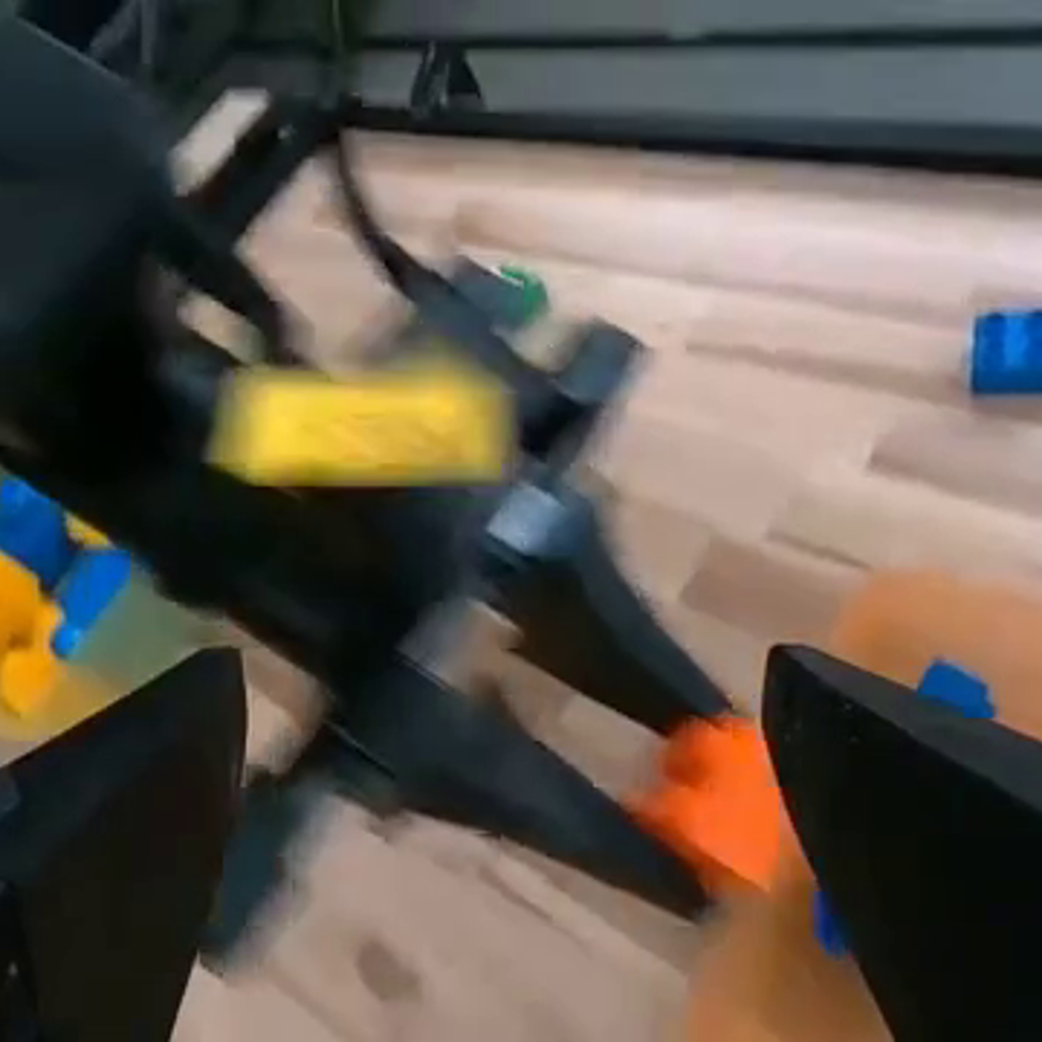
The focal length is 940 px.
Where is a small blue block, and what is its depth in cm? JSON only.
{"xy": [1017, 360], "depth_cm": 39.5}
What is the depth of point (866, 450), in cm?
42.2
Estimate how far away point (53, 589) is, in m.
0.600
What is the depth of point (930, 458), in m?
0.408
